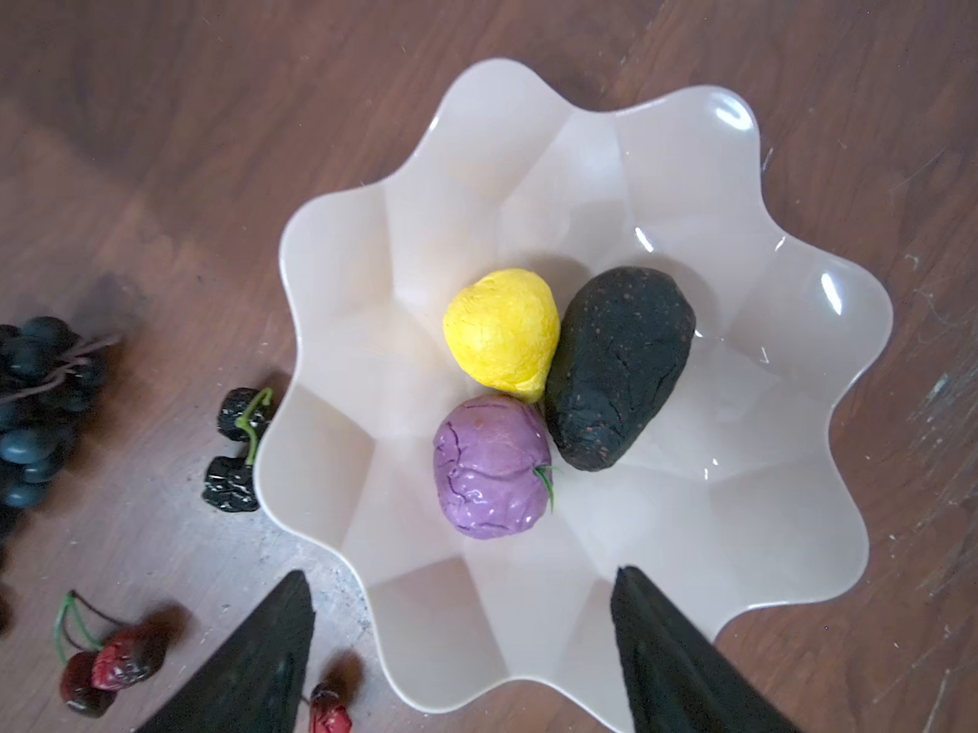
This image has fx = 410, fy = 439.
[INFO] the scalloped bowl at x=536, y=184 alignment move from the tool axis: right: 3.7 centimeters, then up: 6.8 centimeters
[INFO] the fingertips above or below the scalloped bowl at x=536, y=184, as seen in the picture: below
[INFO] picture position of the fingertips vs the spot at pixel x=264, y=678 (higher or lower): higher
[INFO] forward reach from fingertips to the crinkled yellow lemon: 10.1 centimeters
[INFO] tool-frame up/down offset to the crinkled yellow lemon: up: 2.0 centimeters
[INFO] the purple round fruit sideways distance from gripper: right: 1.3 centimeters
